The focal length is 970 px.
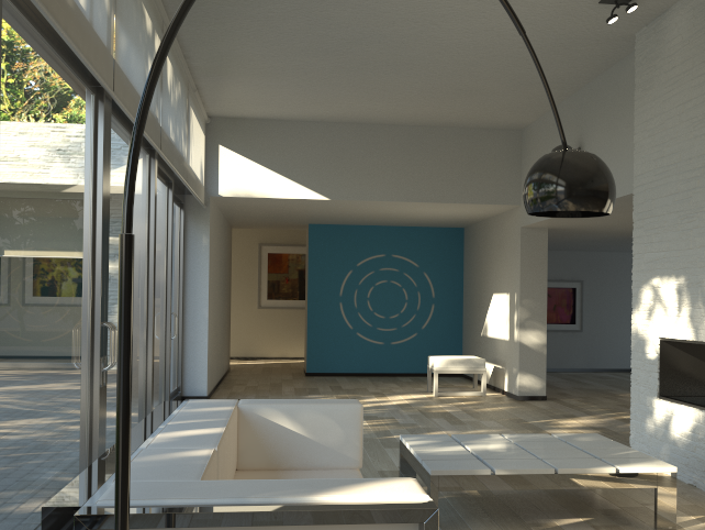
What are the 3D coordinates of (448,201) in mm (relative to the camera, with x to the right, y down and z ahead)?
(1074, -703, 10830)

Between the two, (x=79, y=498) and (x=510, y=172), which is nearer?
(x=79, y=498)

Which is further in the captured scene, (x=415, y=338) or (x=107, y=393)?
(x=415, y=338)

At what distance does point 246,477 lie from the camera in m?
3.99

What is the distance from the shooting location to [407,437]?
18.6 ft

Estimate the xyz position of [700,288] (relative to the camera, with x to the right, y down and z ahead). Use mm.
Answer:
(2093, 141, 5726)

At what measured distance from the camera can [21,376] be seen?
3.51 metres

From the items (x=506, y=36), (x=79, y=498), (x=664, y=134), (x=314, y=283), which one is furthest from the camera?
(x=314, y=283)

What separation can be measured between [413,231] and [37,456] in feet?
35.4

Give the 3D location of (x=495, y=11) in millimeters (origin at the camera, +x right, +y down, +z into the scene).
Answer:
(964, -1699, 6534)

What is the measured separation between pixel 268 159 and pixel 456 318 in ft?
15.5

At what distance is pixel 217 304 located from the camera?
12191 millimetres

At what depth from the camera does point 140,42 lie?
5771 mm

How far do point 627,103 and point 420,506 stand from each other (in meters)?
6.01

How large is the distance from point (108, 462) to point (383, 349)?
11.5m

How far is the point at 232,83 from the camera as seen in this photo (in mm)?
8976

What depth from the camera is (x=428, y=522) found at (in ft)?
6.96

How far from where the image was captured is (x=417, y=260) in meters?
14.2

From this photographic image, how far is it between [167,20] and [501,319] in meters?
6.23

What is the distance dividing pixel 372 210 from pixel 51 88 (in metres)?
8.11

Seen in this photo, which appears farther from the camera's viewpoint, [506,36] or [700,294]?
[506,36]

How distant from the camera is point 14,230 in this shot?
341cm

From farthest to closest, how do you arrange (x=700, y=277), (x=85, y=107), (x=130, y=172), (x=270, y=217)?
(x=270, y=217)
(x=700, y=277)
(x=85, y=107)
(x=130, y=172)
